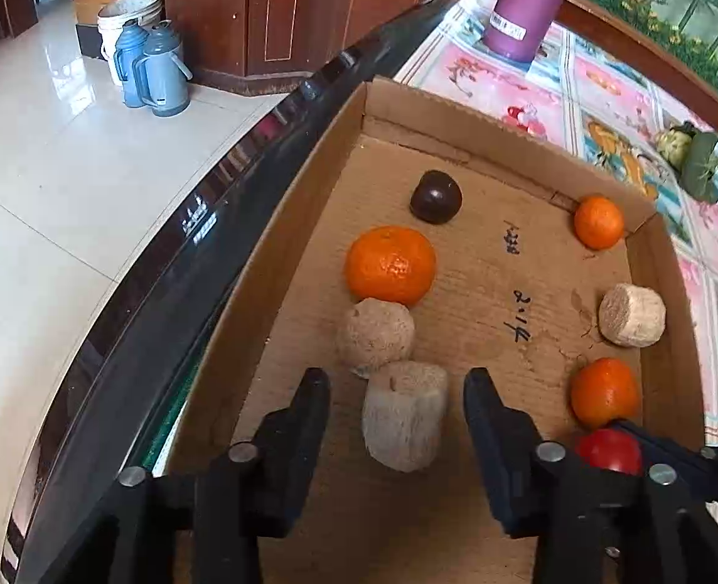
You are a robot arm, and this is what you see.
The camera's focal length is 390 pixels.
[request] Estimate the camera's range to the dark round fruit near (435,196).
[reply] 17.6 centimeters
[request] Which is the more distant of pixel (563,454) and the beige chunk near (404,422)?
[reply] The beige chunk near (404,422)
[request] Please compute the straight-line distance between the beige chunk near (404,422) and the shallow cardboard tray near (666,256).
[reply] 19.0 centimeters
[request] the depth at the shallow cardboard tray near (666,256)?
[reply] 17.6 centimeters
[request] Please compute the straight-line distance between pixel (563,454) and the dark round fruit near (435,196).
[reply] 13.2 centimeters
[request] Give me the depth of pixel (240,54).
[reply] 118.1 centimeters
[request] What depth does the camera see pixel (205,107) at?
[reply] 128.0 centimeters
